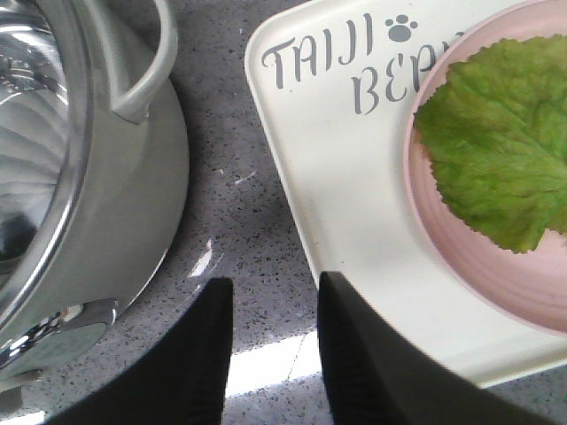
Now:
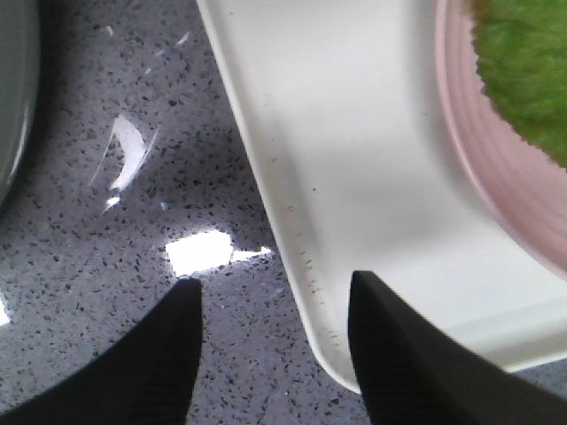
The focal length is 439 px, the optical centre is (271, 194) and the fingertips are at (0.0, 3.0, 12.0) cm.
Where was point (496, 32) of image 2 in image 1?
[443, 167]
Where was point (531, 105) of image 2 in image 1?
[473, 208]
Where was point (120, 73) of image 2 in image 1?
[225, 194]
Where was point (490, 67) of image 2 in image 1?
[444, 186]
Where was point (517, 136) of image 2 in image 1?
[467, 227]
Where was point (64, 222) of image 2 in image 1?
[184, 286]
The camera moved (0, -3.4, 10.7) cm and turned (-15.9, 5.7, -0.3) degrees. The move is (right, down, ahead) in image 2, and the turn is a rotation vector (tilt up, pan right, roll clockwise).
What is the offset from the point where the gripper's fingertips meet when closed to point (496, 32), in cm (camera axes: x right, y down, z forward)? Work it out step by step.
Match in image 1: (443, 167)
Lens distortion: small
Corrected for the turn = (443, 167) rotated by (15.9, -5.7, 0.3) degrees = (403, 43)
Parallax in x = 403 − 496 = -93 px
Pixels from centre = 403 − 271 = 132 px
Depth = (focal length × move right − pixels from centre × move ahead) / parallax = (439 × 0 − 132 × 10.7) / (-93) = (0 − 1412.4) / (-93) = -1412.4 / (-93) = 15.2 cm
Right of the camera = (x − centre x) × depth / focal length = (496 − 271) × 15.2 / 439 = 7.8 cm
Down from the camera = (y − centre y) × depth / focal length = (32 − 194) × 15.2 / 439 = -5.6 cm
Offset = (right, down, depth) − fingertips = (7.8, -5.6, 15.2) − (0.0, 3.0, 12.0) = (7.8, -8.6, 3.2) cm
Between the fingers? no
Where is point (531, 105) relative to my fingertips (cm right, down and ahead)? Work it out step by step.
Match in image 1: (473, 208)
Lens distortion: small
Corrected for the turn = (473, 208) rotated by (15.9, -5.7, 0.3) degrees = (427, 87)
Parallax in x = 427 − 531 = -104 px
Pixels from centre = 427 − 271 = 156 px
Depth = (focal length × move right − pixels from centre × move ahead) / parallax = (439 × 0 − 156 × 10.7) / (-104) = (0 − 1669.2) / (-104) = -1669.2 / (-104) = 16.1 cm
Right of the camera = (x − centre x) × depth / focal length = (531 − 271) × 16.1 / 439 = 9.5 cm
Down from the camera = (y − centre y) × depth / focal length = (105 − 194) × 16.1 / 439 = -3.3 cm
Offset = (right, down, depth) − fingertips = (9.5, -3.3, 16.1) − (0.0, 3.0, 12.0) = (9.5, -6.3, 4.1) cm
Between the fingers? no
